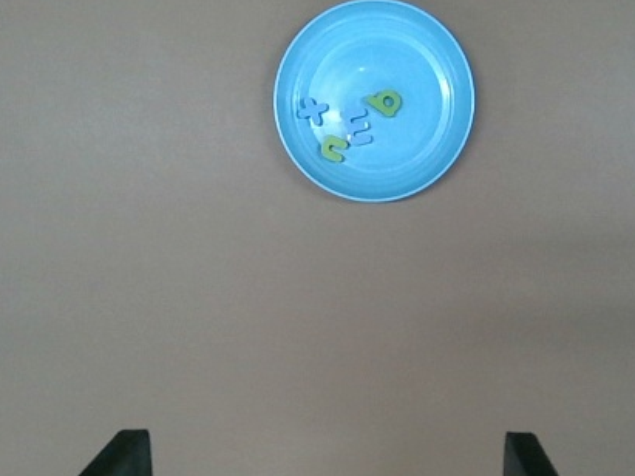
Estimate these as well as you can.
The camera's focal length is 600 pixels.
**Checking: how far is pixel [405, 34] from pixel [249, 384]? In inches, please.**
I'd say 15.9 in.

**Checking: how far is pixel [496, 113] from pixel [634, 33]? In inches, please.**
I'd say 6.3 in.

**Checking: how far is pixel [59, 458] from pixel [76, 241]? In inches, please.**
I'd say 9.8 in.

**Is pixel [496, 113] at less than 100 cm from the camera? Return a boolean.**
true

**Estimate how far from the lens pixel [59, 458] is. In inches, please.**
Somewhere near 27.3 in.

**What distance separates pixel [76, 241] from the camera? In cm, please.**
Estimated at 66.3 cm.

